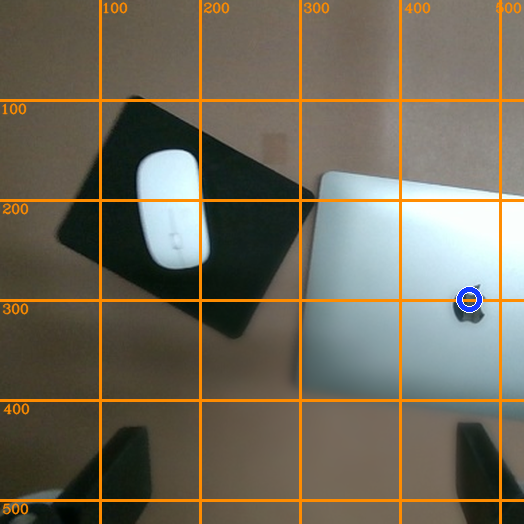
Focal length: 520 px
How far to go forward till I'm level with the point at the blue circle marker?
0.327 m.
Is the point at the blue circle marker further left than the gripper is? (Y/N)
N.
